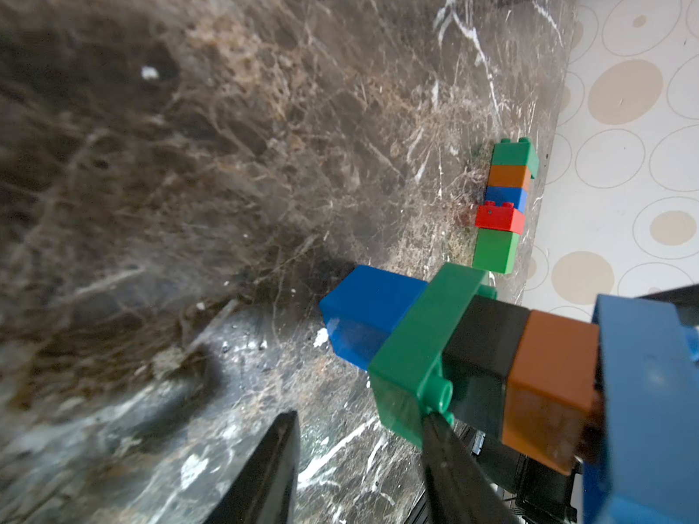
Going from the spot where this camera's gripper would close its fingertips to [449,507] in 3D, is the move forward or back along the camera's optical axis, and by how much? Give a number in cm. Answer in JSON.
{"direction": "back", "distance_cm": 2.8}

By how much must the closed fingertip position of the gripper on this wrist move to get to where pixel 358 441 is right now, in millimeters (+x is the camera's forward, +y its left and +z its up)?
(87, -3, -54)

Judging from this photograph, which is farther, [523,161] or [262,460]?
[523,161]

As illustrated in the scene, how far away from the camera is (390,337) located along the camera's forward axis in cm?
10.4

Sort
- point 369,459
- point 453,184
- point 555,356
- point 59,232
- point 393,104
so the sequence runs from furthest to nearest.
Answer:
point 453,184 > point 369,459 > point 393,104 > point 555,356 > point 59,232

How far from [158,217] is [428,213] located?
6.36 inches

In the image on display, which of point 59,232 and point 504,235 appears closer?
point 59,232

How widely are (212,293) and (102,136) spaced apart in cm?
4.6

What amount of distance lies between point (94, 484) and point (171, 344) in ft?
0.119

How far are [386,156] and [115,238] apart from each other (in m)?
0.119

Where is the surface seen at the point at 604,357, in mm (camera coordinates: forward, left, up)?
(81, -72, -25)

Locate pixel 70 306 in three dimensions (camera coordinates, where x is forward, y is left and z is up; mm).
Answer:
(68, 63, -9)

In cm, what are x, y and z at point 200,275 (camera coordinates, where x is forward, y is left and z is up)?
(9.0, 4.4, -0.4)

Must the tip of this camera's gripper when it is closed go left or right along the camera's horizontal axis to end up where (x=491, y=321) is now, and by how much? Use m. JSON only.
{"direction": "right", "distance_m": 0.046}

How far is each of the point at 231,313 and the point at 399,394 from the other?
0.198 feet

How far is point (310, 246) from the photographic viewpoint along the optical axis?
12.2cm

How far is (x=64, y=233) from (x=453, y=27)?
0.705ft

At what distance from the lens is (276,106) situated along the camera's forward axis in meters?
0.098

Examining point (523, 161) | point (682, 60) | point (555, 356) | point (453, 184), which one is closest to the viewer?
point (555, 356)

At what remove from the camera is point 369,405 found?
18.5cm

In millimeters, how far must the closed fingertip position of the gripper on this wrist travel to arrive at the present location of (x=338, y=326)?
44

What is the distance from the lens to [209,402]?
99 millimetres

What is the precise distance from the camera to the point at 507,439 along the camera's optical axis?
94 mm

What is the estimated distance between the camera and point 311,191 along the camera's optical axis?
0.117 m

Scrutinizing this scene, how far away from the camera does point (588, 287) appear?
0.601 m

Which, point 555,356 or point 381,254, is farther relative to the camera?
point 381,254

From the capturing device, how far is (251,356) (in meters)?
0.109
